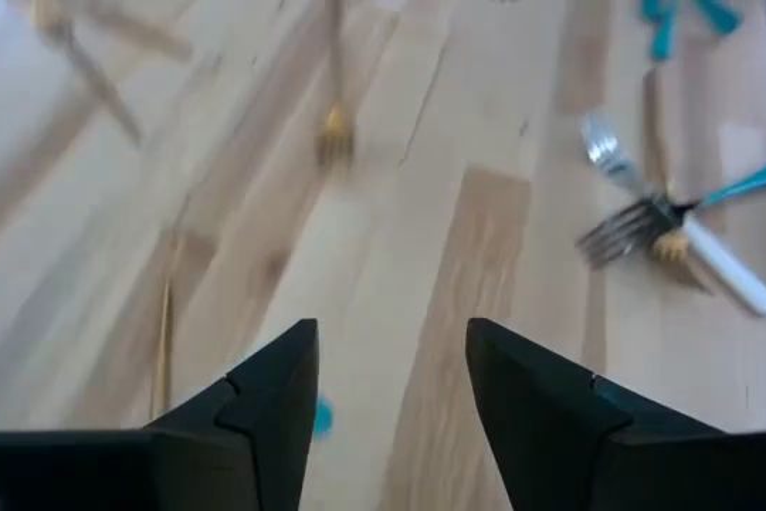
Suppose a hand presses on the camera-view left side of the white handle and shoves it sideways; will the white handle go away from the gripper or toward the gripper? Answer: away from the gripper
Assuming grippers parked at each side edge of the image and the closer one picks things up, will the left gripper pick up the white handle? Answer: no
